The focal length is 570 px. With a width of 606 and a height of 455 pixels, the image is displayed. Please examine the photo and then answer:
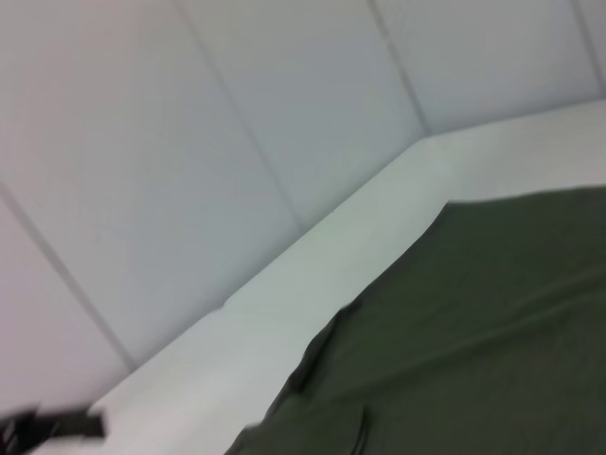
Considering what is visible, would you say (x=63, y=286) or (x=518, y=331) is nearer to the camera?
(x=518, y=331)

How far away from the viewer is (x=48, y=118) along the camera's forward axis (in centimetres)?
78.7

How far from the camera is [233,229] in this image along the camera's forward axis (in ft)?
3.153

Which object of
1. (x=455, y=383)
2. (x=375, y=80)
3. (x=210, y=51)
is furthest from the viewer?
(x=375, y=80)

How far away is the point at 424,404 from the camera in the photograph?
47.6 centimetres

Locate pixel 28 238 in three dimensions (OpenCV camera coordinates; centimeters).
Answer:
(-37.4, 1.3, 77.3)

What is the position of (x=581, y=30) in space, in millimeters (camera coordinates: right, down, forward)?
(416, -301, 882)

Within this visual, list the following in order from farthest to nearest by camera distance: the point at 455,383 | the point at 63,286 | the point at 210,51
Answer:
the point at 210,51 > the point at 63,286 > the point at 455,383

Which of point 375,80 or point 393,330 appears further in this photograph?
point 375,80

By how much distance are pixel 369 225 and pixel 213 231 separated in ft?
0.836

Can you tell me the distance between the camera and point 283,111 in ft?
3.346

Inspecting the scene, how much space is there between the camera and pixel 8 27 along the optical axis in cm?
75.6

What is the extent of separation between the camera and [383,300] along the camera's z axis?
67.2 cm

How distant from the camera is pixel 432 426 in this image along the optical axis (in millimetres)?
449

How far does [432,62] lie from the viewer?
1.094 metres

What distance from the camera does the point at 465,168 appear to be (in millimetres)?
935

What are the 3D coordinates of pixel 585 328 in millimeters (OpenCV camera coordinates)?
(223, 80, 466)

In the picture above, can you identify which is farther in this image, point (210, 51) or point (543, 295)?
point (210, 51)

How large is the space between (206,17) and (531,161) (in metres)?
0.550

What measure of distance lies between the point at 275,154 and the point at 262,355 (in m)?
0.425

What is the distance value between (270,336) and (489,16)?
0.648 meters

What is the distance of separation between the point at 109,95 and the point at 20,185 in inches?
7.04

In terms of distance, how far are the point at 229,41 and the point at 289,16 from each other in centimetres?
13.4
